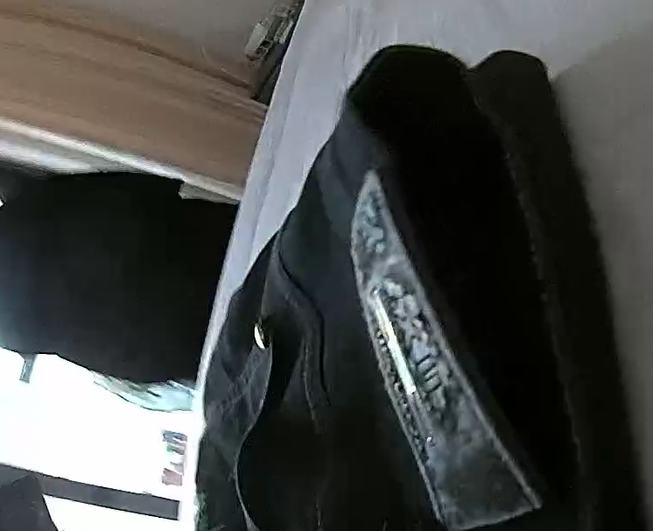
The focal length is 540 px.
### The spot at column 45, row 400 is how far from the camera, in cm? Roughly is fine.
~282 centimeters.

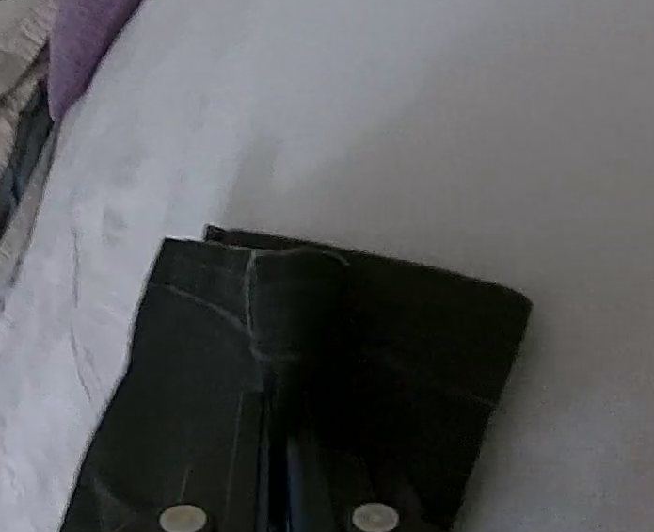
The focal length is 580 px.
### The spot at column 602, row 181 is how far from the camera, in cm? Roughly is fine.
~12 centimeters.

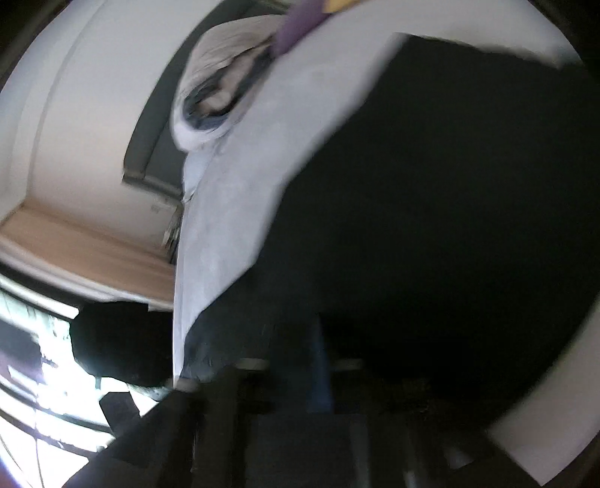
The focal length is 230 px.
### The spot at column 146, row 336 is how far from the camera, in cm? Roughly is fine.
~104 centimeters.

